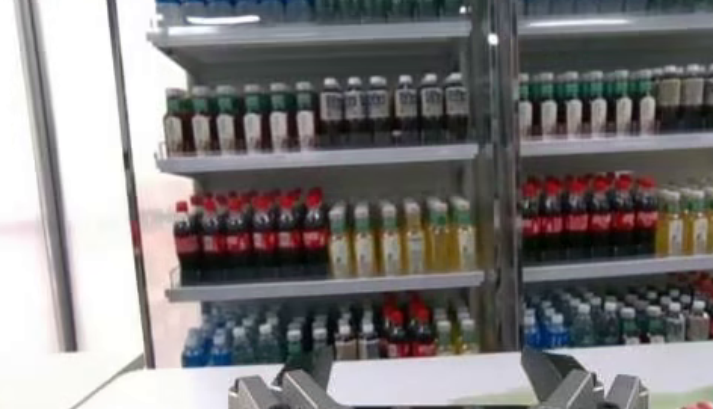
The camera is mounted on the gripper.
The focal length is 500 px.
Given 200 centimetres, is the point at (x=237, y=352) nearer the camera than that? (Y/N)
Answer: Y
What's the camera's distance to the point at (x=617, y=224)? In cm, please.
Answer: 139.8 centimetres
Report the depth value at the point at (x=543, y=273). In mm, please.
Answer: 1372 millimetres
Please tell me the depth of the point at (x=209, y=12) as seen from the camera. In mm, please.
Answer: 1458 millimetres
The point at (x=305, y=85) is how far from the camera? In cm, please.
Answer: 146.6 centimetres
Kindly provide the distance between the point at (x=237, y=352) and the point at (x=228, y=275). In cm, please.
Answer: 22.1 centimetres
